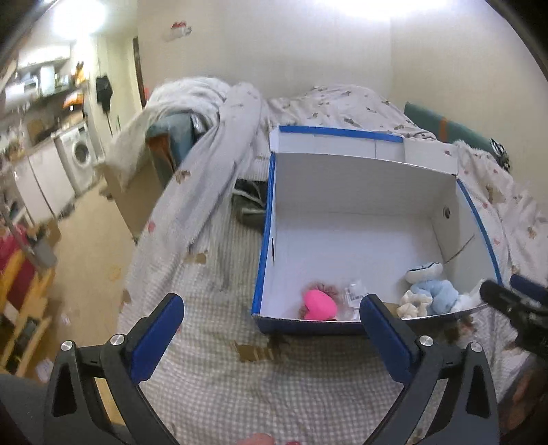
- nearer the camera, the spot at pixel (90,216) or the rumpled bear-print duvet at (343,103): rumpled bear-print duvet at (343,103)
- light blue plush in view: Yes.
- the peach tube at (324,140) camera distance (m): No peach tube in this image.
